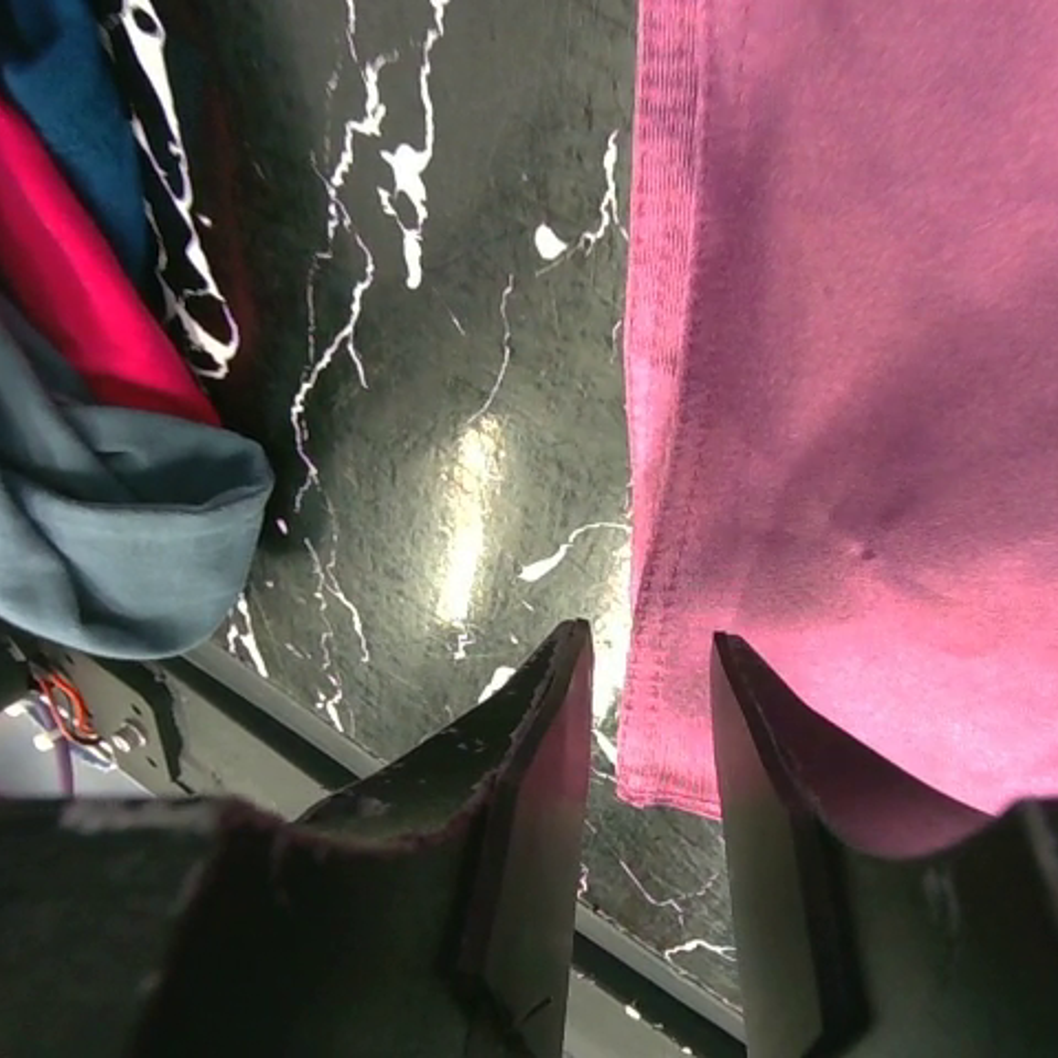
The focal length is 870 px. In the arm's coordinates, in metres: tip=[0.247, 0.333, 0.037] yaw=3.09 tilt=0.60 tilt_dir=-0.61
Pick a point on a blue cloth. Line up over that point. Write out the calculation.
Blue cloth: at (42, 54)
Where the gripper would land: (681, 607)
Offset right in the image: about -0.137 m
Offset up in the image: about 0.087 m
Image right, in the arm's axes = (cos(yaw), sin(yaw)) = (cos(3.09), sin(3.09)) = (-0.999, 0.052)
Image up, in the arm's axes = (-sin(yaw), cos(yaw)) = (-0.052, -0.999)
Move = offset right * image right + offset up * image up = -0.137 * (-0.999, 0.052) + 0.087 * (-0.052, -0.999) = (0.132, -0.094) m
Goal = tip + move = (0.247, 0.333) + (0.132, -0.094) = (0.379, 0.239) m
Distance to move = sqrt(0.132^2 + (-0.094)^2) = 0.162 m
Lined up to begin with (within 0.02 m)? 0.162 >= 0.02, so no
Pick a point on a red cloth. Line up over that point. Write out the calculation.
Red cloth: at (38, 241)
Where the gripper would land: (681, 607)
Offset right in the image: about -0.145 m
Offset up in the image: about 0.054 m
Image right, in the arm's axes = (cos(yaw), sin(yaw)) = (cos(3.09), sin(3.09)) = (-0.999, 0.052)
Image up, in the arm's axes = (-sin(yaw), cos(yaw)) = (-0.052, -0.999)
Move = offset right * image right + offset up * image up = -0.145 * (-0.999, 0.052) + 0.054 * (-0.052, -0.999) = (0.142, -0.061) m
Goal = tip + move = (0.247, 0.333) + (0.142, -0.061) = (0.389, 0.272) m
Distance to move = sqrt(0.142^2 + (-0.061)^2) = 0.155 m
Lined up to begin with (within 0.02 m)? 0.155 >= 0.02, so no
